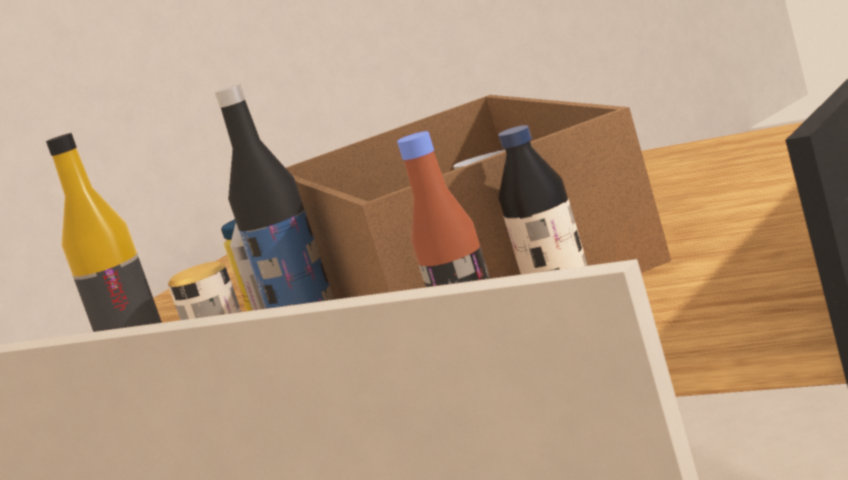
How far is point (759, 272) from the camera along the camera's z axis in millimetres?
1463

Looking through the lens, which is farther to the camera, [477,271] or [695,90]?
[695,90]

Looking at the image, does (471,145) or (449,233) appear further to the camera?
(471,145)

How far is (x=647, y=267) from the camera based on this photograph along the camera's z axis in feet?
5.185

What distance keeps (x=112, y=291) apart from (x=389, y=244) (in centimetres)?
36.7

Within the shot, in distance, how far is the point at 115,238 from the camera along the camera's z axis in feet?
5.488

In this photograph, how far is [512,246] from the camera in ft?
5.016

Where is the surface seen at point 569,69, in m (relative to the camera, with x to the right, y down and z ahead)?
(0.523, -0.613, 5.442)

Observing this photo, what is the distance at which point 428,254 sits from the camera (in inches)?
54.67

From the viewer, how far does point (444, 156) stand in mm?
1909

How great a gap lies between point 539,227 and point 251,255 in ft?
1.170

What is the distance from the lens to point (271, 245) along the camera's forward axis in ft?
5.353

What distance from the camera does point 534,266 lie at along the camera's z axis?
4.826 ft

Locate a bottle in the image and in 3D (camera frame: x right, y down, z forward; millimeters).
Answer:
[99,249], at (-357, 10, 1664)

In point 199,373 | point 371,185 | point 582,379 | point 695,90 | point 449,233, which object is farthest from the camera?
point 695,90

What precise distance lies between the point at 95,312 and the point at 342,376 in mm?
764

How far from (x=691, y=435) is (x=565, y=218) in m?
2.007

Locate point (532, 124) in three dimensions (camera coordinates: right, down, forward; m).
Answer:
(0.129, -0.137, 1.799)
